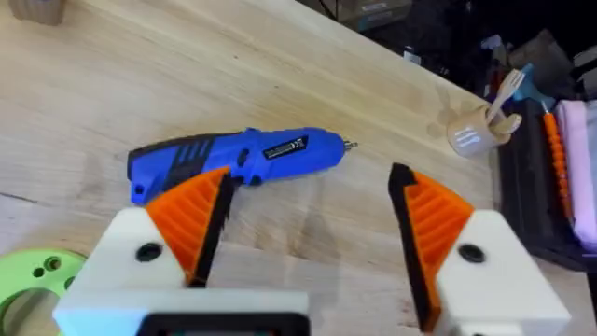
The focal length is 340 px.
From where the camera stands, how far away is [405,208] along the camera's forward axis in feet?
0.501

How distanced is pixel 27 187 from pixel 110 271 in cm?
20.4

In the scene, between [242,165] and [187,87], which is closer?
[242,165]

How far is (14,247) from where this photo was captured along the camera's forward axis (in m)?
0.238

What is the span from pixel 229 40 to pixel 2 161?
0.231 metres

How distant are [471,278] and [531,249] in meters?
0.468

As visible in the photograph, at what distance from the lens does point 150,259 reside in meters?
0.115

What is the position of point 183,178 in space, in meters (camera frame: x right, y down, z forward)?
(-0.096, 0.012, 0.274)

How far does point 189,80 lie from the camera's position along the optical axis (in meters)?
0.339

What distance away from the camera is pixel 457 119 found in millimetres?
496

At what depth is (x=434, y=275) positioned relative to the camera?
11.2 cm

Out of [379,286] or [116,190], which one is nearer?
[116,190]

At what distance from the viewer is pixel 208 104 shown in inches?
13.40

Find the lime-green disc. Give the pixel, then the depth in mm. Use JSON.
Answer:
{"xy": [34, 279], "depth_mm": 223}

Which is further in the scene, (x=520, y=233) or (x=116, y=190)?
(x=520, y=233)

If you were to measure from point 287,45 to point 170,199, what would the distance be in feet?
1.020

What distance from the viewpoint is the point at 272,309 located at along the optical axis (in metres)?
0.092

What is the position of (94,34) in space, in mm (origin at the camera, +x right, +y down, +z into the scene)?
(-189, -118, 310)
